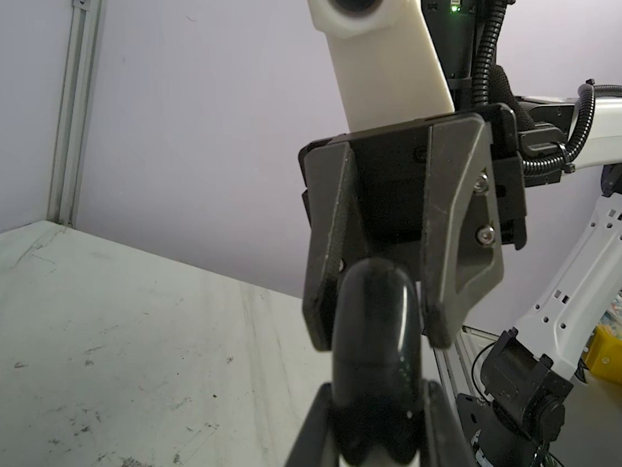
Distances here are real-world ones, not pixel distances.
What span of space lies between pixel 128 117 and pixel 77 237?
0.690ft

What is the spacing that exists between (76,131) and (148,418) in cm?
53.0

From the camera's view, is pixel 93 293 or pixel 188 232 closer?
pixel 93 293

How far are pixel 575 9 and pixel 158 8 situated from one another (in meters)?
0.72

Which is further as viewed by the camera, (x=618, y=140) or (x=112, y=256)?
(x=112, y=256)

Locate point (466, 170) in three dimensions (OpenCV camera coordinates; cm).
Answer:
(5.3, -2.0, 11.8)

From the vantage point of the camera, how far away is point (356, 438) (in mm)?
80

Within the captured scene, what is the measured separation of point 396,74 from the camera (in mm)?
149

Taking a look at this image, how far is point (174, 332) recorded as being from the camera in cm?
54.9

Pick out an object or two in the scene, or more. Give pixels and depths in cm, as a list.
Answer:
- black case (378,360): 7.8 cm

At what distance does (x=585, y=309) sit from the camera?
0.35 m

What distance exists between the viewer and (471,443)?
0.46 meters

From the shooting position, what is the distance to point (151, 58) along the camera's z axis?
2.278 feet

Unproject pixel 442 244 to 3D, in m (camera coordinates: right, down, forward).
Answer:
(0.038, 0.003, 0.101)

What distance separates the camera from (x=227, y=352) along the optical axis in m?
0.53

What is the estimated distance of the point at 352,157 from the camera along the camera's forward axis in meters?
0.16

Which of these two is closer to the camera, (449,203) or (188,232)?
(449,203)

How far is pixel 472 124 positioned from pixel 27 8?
711 mm
